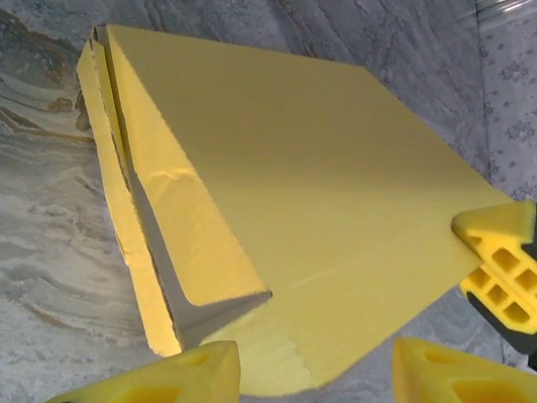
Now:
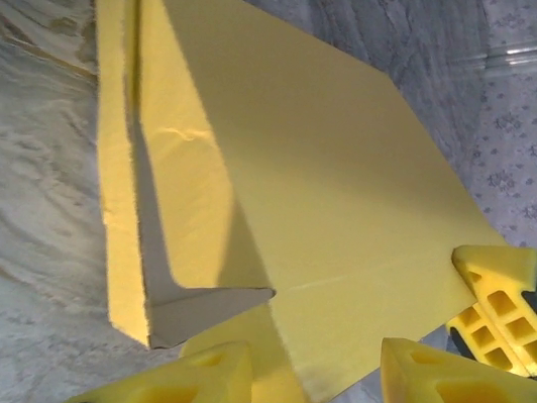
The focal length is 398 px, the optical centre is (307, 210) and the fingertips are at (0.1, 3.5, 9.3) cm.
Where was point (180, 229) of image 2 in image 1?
[185, 256]
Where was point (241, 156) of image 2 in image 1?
[225, 181]
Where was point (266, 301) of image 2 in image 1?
[266, 303]
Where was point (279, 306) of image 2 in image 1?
[277, 305]
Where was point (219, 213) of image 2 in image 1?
[212, 235]
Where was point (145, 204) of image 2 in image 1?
[154, 241]
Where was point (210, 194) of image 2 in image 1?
[202, 220]
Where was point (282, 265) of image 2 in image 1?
[275, 268]
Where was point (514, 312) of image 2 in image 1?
[519, 266]
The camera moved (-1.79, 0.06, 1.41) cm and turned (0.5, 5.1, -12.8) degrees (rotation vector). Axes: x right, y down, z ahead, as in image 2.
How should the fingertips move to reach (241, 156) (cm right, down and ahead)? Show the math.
Match in image 1: (225, 181)
Lens distortion: small
Corrected for the turn = (225, 181) rotated by (-0.5, -5.1, 12.8) degrees = (196, 162)
Disparity in x = 196 - 241 = -45 px
Pixels from centre = 196 - 307 = -111 px
Depth = (focal length * move right - pixels from centre * move ahead) / disparity = (398 * (-1.79) - (-111) * 1.41) / (-45) = (-712.42 - (-156.51)) / (-45) = -555.91 / (-45) = 12.4 cm
Right of the camera = (x - centre x) * depth / focal length = (241 - 307) * 12.4 / 398 = -2.1 cm
Down from the camera = (y - centre y) * depth / focal length = (156 - 210) * 12.4 / 398 = -1.7 cm
From the fingertips = (right, down, depth) - fingertips = (-2.1, -1.7, 12.4) - (0.1, 3.5, 9.3) = (-2.2, -5.2, 3.1) cm
Between the fingers? no
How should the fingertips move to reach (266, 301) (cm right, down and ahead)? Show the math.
Match in image 1: (266, 303)
Lens distortion: small
Corrected for the turn = (266, 303) rotated by (-0.5, -5.1, 12.8) degrees = (209, 293)
Disparity in x = 209 - 266 = -57 px
Pixels from centre = 209 - 307 = -98 px
Depth = (focal length * move right - pixels from centre * move ahead) / disparity = (398 * (-1.79) - (-98) * 1.41) / (-57) = (-712.42 - (-138.18)) / (-57) = -574.24 / (-57) = 10.1 cm
Right of the camera = (x - centre x) * depth / focal length = (266 - 307) * 10.1 / 398 = -1.0 cm
Down from the camera = (y - centre y) * depth / focal length = (301 - 210) * 10.1 / 398 = 2.3 cm
From the fingertips = (right, down, depth) - fingertips = (-1.0, 2.3, 10.1) - (0.1, 3.5, 9.3) = (-1.1, -1.2, 0.8) cm
Between the fingers? maybe
